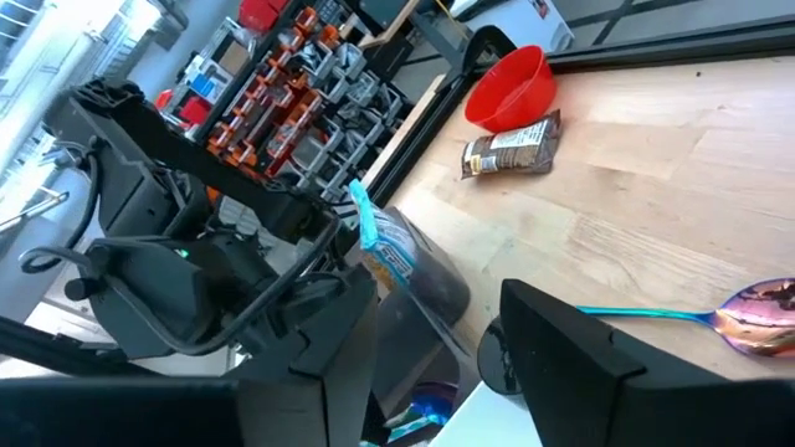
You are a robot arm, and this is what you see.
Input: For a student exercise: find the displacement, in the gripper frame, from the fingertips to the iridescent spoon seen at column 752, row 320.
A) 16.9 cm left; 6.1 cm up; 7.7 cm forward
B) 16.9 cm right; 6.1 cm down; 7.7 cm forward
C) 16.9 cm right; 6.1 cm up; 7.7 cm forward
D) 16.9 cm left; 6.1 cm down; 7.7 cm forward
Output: B
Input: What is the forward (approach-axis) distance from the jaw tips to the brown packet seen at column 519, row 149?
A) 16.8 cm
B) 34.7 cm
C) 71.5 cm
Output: B
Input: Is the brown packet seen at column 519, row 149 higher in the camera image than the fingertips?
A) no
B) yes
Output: B
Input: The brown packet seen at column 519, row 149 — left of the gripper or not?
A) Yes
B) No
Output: B
